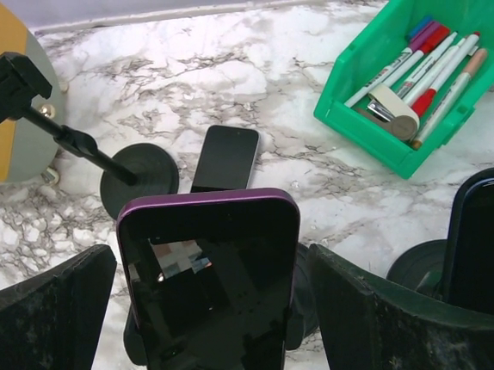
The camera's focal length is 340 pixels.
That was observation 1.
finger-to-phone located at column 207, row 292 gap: 17mm
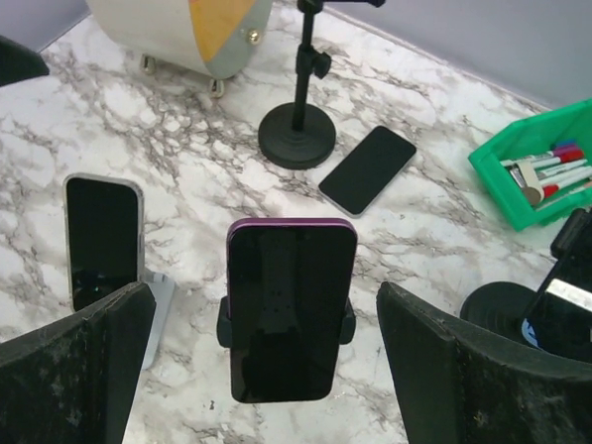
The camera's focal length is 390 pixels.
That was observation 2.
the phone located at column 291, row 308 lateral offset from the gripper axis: Right 14mm
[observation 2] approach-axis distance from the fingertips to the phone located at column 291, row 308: 36mm
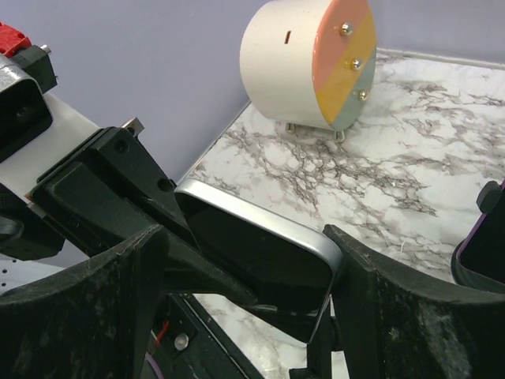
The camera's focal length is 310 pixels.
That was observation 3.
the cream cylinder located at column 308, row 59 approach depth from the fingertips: 394mm
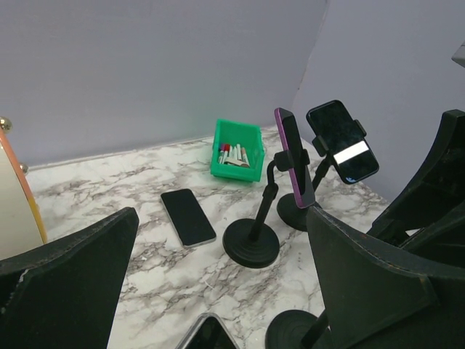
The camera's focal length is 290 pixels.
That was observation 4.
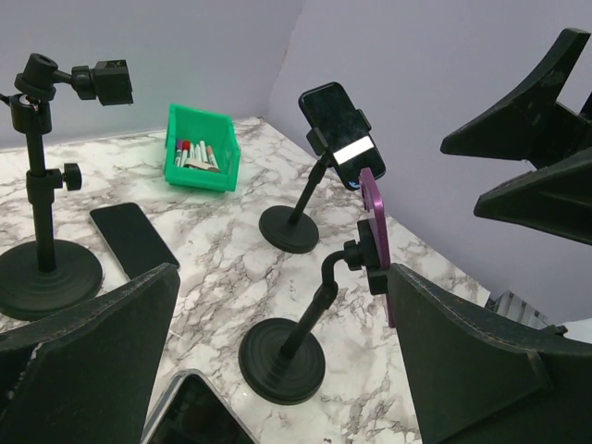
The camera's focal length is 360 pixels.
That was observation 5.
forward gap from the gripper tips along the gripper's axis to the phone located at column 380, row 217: 100mm
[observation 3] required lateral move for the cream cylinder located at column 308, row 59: Right
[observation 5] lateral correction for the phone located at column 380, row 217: Right
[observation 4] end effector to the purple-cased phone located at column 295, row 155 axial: 206mm
